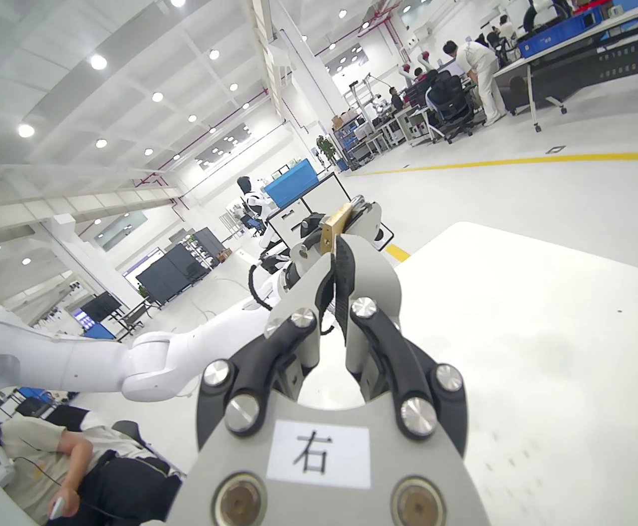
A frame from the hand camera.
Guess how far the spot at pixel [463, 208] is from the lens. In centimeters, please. ~221.3 centimeters.
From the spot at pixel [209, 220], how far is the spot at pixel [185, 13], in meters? ~4.297 meters.
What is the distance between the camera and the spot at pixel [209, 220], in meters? ~6.451 meters.
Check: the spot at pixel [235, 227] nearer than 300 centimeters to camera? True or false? False.
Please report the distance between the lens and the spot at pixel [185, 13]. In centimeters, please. ~308.0 centimeters.
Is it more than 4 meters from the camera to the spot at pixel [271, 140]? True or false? True.
